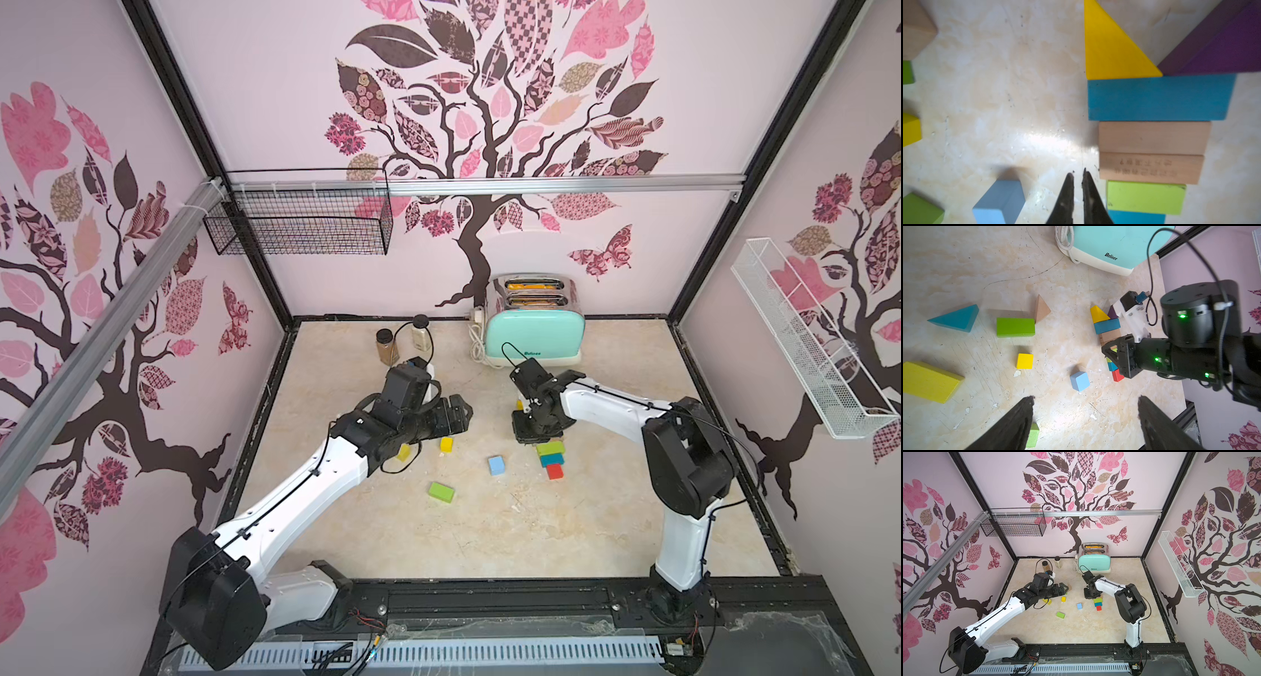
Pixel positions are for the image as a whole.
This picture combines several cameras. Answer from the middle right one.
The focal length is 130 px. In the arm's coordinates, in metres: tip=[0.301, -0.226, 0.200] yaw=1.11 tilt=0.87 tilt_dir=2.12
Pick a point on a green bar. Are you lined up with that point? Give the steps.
Green bar: pixel (1015, 326)
Going straight down, the gripper lands at: (1034, 379)
Gap right in the picture ≈ -0.044 m
Gap up in the picture ≈ 0.089 m
Picture right, in the arm's axes = (cos(yaw), sin(yaw)) = (cos(1.11), sin(1.11)) = (0.445, 0.896)
Picture up, in the arm's axes = (-sin(yaw), cos(yaw)) = (-0.896, 0.445)
Move = gap right * picture right + gap up * picture up = -0.044 * (0.445, 0.896) + 0.089 * (-0.896, 0.445) = (-0.099, 0.000) m
New position = tip + move = (0.301, -0.226) + (-0.099, 0.000) = (0.202, -0.226) m
Distance to move = sqrt((-0.099)^2 + 0.000^2) = 0.099 m
Lined up (within 0.02 m)? 0.099 >= 0.02, so no
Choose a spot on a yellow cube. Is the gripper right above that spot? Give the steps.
Yellow cube: pixel (1024, 361)
Going straight down, the gripper lands at: (1034, 379)
Gap right in the picture ≈ -0.024 m
Gap up in the picture ≈ 0.034 m
Picture right, in the arm's axes = (cos(yaw), sin(yaw)) = (cos(1.11), sin(1.11)) = (0.445, 0.896)
Picture up, in the arm's axes = (-sin(yaw), cos(yaw)) = (-0.896, 0.445)
Move = gap right * picture right + gap up * picture up = -0.024 * (0.445, 0.896) + 0.034 * (-0.896, 0.445) = (-0.041, -0.006) m
New position = tip + move = (0.301, -0.226) + (-0.041, -0.006) = (0.260, -0.232) m
Distance to move = sqrt((-0.041)^2 + (-0.006)^2) = 0.041 m
Lined up (within 0.02 m)? 0.041 >= 0.02, so no
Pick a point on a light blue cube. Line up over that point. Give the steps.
Light blue cube: pixel (1079, 381)
Going straight down, the gripper lands at: (1034, 379)
Gap right in the picture ≈ 0.089 m
Gap up in the picture ≈ -0.004 m
Picture right, in the arm's axes = (cos(yaw), sin(yaw)) = (cos(1.11), sin(1.11)) = (0.445, 0.896)
Picture up, in the arm's axes = (-sin(yaw), cos(yaw)) = (-0.896, 0.445)
Move = gap right * picture right + gap up * picture up = 0.089 * (0.445, 0.896) + (-0.004) * (-0.896, 0.445) = (0.043, 0.078) m
New position = tip + move = (0.301, -0.226) + (0.043, 0.078) = (0.344, -0.148) m
Distance to move = sqrt(0.043^2 + 0.078^2) = 0.089 m
Lined up to begin with (within 0.02 m)? 0.089 >= 0.02, so no
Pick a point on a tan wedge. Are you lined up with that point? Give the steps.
Tan wedge: pixel (1041, 310)
Going straight down, the gripper lands at: (1034, 379)
Gap right in the picture ≈ -0.003 m
Gap up in the picture ≈ 0.128 m
Picture right, in the arm's axes = (cos(yaw), sin(yaw)) = (cos(1.11), sin(1.11)) = (0.445, 0.896)
Picture up, in the arm's axes = (-sin(yaw), cos(yaw)) = (-0.896, 0.445)
Move = gap right * picture right + gap up * picture up = -0.003 * (0.445, 0.896) + 0.128 * (-0.896, 0.445) = (-0.116, 0.054) m
New position = tip + move = (0.301, -0.226) + (-0.116, 0.054) = (0.185, -0.172) m
Distance to move = sqrt((-0.116)^2 + 0.054^2) = 0.128 m
Lined up (within 0.02 m)? 0.128 >= 0.02, so no
